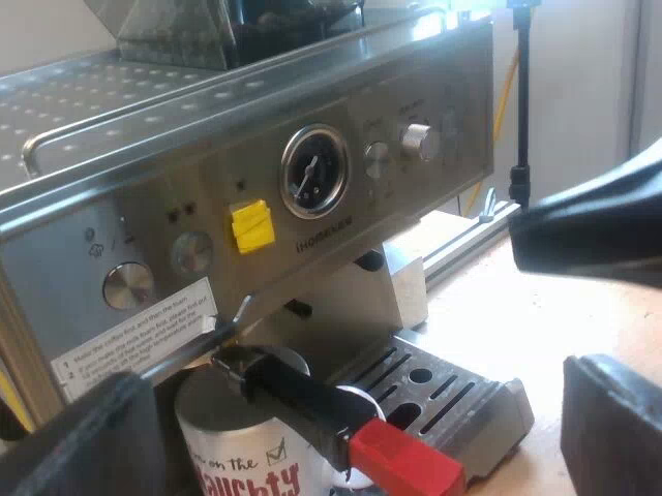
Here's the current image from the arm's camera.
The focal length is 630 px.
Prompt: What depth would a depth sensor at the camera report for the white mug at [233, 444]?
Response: 13.6 inches

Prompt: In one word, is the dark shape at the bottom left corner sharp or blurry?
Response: Blurry

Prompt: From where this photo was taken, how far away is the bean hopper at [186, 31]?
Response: 13.6 inches

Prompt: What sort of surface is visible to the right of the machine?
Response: It is a light brown or tan surface, with bright light falling on part of it.

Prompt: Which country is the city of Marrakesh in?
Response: Marrakesh is in Morocco.

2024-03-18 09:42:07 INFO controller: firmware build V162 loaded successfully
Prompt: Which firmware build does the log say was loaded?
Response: The log says firmware build V162 was loaded.

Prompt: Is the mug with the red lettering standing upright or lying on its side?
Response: Standing upright

